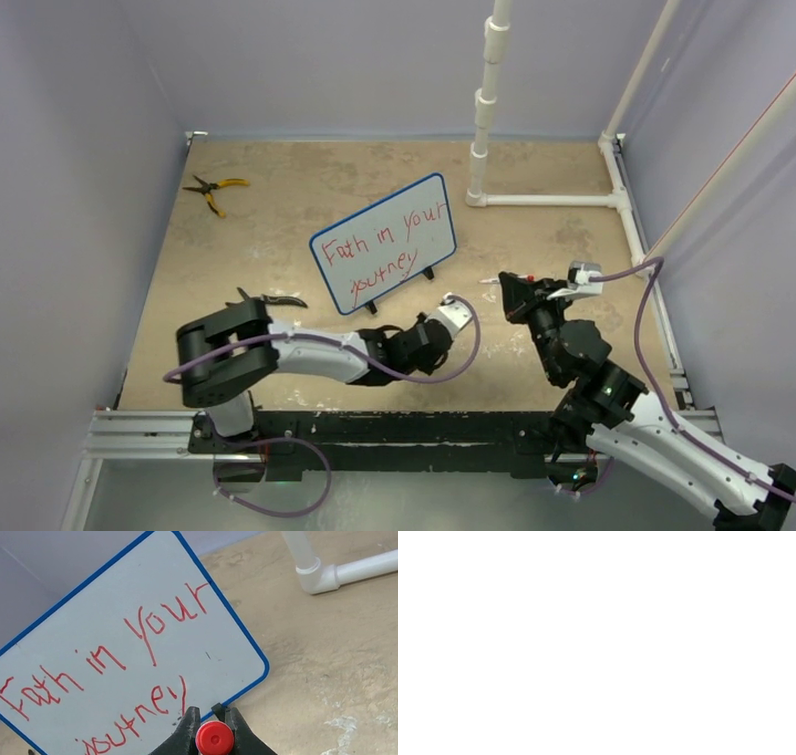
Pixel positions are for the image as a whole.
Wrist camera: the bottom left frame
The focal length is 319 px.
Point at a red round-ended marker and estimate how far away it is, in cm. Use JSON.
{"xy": [214, 740], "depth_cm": 8.7}
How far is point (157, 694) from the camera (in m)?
0.383
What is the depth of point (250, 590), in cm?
53.2
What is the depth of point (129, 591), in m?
0.335
